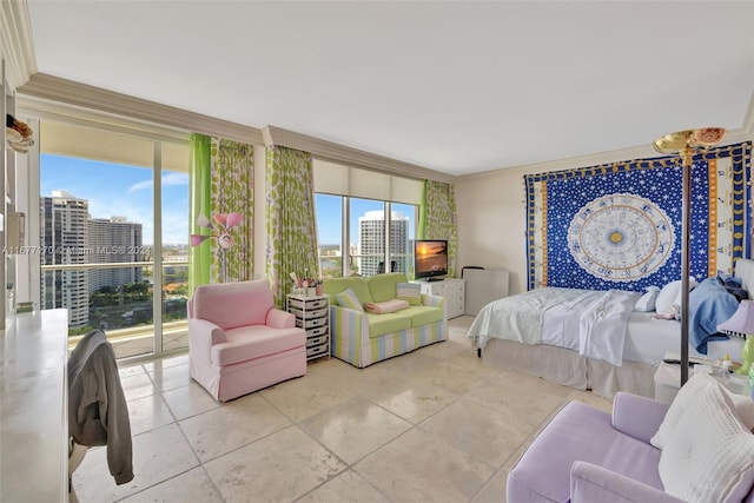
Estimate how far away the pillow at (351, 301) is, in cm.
385.2
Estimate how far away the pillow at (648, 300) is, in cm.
349.8
